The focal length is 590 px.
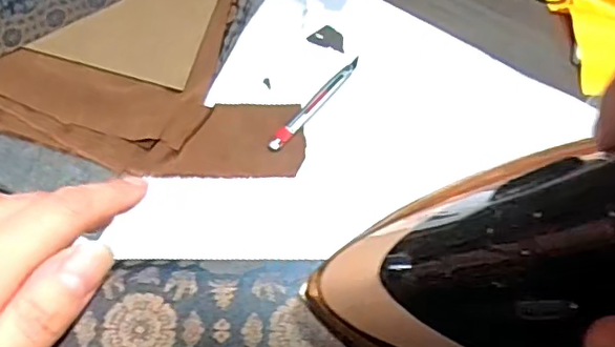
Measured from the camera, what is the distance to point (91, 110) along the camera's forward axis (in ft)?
2.172

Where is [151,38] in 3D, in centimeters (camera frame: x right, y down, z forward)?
(-18.2, -15.8, 68.9)

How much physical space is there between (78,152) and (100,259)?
0.511 m

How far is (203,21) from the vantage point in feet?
2.309

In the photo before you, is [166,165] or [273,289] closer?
[273,289]

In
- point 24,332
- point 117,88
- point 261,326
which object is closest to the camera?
point 24,332

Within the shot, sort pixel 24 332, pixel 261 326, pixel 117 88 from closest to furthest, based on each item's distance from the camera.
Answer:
pixel 24 332, pixel 261 326, pixel 117 88

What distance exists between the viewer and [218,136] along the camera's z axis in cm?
68.7

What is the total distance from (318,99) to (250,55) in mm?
103

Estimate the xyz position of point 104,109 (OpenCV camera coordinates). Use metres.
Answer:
(-0.228, -0.071, 0.662)

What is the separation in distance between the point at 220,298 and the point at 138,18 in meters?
0.576

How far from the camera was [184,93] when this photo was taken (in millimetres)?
673

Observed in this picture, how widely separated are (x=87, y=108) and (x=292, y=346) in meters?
0.542

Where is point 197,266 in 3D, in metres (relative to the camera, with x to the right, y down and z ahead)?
(-0.040, 0.033, 0.213)

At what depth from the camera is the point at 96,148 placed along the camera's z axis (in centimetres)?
66.4

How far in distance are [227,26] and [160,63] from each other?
3.54 inches

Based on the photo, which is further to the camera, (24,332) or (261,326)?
(261,326)

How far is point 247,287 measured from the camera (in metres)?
0.201

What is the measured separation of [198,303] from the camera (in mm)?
198

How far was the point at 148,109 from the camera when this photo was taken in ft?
2.181

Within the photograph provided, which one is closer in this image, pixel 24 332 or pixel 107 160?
pixel 24 332

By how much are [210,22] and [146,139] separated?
161 millimetres

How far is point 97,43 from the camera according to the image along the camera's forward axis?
0.682 meters
